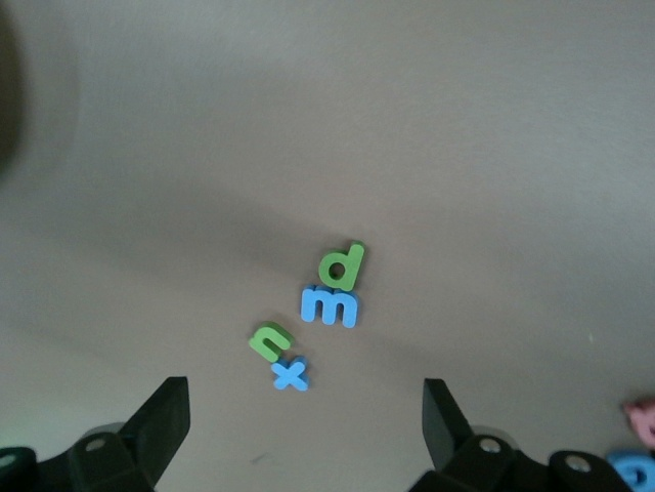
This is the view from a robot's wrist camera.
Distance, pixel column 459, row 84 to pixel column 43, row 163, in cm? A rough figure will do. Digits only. 27
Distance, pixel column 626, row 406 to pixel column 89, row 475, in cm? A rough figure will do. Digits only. 30
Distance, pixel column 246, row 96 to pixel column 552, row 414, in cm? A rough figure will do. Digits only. 28
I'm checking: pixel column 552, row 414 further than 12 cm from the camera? Yes.
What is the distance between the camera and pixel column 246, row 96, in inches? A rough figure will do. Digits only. 9
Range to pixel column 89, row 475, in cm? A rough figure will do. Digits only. 9
